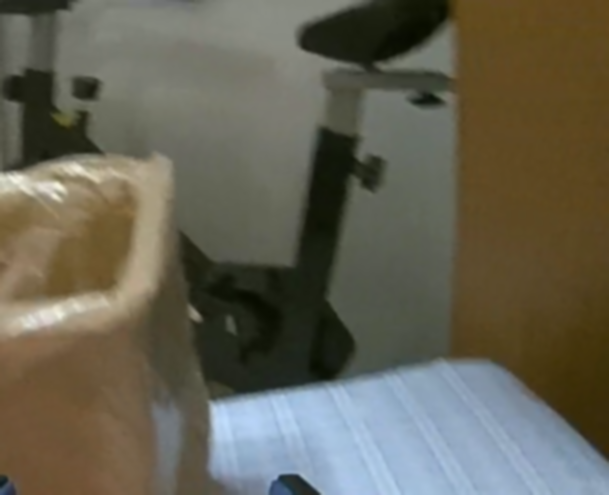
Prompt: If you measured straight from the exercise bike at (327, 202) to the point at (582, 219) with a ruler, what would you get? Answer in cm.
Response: 50.5

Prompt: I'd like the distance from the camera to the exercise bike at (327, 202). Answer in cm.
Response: 107.1

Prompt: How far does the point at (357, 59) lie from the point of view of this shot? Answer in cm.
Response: 95.4

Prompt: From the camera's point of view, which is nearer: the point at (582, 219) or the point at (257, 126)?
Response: point at (582, 219)

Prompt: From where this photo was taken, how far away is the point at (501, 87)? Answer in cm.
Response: 61.6

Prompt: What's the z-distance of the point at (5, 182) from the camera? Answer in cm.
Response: 39.8

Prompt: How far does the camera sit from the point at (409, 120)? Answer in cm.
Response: 124.2

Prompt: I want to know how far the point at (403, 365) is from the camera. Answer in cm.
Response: 137.8

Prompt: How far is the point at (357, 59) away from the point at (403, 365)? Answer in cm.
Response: 65.5

